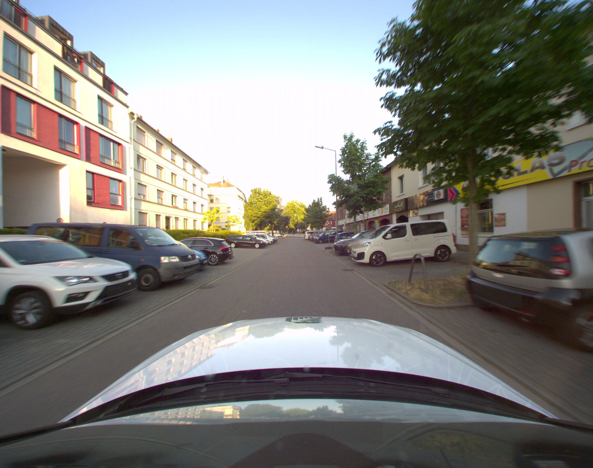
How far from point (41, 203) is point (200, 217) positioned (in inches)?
929

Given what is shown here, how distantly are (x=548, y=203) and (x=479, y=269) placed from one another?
7.54 metres

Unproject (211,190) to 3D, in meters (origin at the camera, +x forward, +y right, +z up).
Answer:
(69.33, -27.68, 13.18)

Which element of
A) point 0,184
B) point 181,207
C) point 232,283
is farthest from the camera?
point 181,207

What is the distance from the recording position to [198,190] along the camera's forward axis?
3923 centimetres

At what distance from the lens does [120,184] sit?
2124cm

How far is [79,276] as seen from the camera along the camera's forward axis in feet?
14.1

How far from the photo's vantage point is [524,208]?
9039 millimetres

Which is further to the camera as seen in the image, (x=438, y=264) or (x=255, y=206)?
(x=255, y=206)

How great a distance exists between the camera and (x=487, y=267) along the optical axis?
3.68 meters

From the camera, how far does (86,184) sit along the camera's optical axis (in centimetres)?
1782

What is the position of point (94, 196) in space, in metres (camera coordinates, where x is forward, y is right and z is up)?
(18.57, -17.24, 3.01)

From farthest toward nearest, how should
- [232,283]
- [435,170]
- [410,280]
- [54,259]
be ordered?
1. [232,283]
2. [410,280]
3. [435,170]
4. [54,259]

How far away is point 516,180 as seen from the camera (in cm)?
919

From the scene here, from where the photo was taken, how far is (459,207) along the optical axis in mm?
12733

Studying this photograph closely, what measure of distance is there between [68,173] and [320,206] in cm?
3491

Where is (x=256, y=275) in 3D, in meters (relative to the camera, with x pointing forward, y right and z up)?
(8.45, -1.67, -1.61)

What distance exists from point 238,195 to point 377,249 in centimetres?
6460

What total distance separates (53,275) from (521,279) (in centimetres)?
758

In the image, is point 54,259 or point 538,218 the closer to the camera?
point 54,259

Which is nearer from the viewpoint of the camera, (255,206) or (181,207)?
(181,207)

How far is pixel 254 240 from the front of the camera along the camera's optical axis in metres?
24.7

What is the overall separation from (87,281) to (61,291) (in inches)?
14.0
